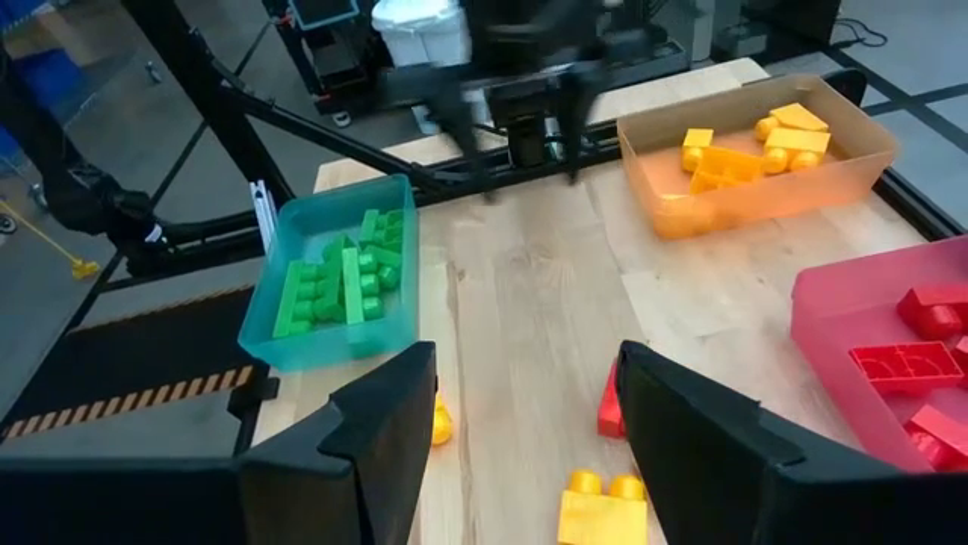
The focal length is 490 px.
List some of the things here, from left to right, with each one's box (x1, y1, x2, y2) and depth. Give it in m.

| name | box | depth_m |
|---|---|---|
| teal plastic bin | [239, 176, 419, 372] | 0.695 |
| green toy block | [342, 248, 365, 325] | 0.571 |
| green toy block | [358, 251, 380, 274] | 0.576 |
| green toy block | [360, 209, 380, 245] | 0.650 |
| green toy block | [360, 274, 380, 297] | 0.567 |
| green toy block | [361, 297, 384, 321] | 0.553 |
| green toy block | [366, 245, 402, 268] | 0.600 |
| green toy block | [377, 265, 399, 291] | 0.584 |
| yellow toy block | [558, 469, 647, 545] | 0.362 |
| orange plastic bin | [617, 76, 897, 239] | 0.541 |
| yellow toy block | [682, 129, 714, 173] | 0.616 |
| yellow toy block | [690, 147, 764, 194] | 0.567 |
| yellow toy block | [755, 103, 829, 141] | 0.605 |
| yellow toy block | [764, 129, 830, 174] | 0.571 |
| pink plastic bin | [791, 236, 968, 472] | 0.443 |
| red toy block | [850, 342, 965, 395] | 0.370 |

